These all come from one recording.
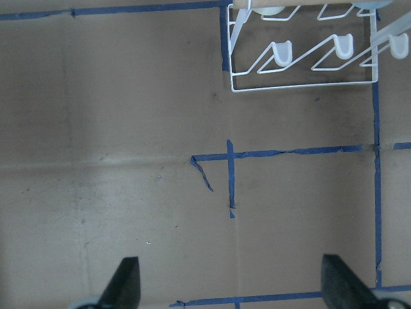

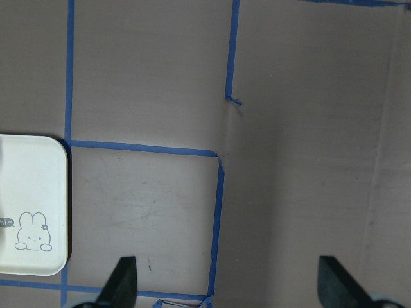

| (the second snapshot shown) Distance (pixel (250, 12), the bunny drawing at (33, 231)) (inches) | 18.7 |
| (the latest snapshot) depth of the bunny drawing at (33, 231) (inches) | 18.6 |
